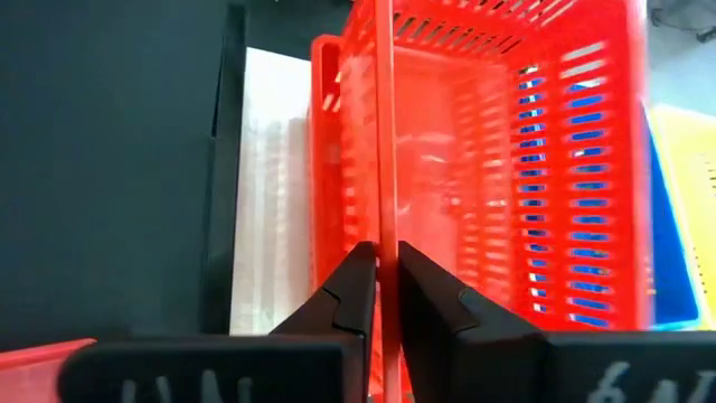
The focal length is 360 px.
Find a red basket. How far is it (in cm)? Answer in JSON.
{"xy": [488, 158], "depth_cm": 20.1}
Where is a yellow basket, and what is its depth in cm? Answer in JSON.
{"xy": [682, 128], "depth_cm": 30.4}
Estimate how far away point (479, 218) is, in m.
0.198
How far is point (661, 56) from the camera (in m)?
2.381
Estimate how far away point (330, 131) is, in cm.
16.1
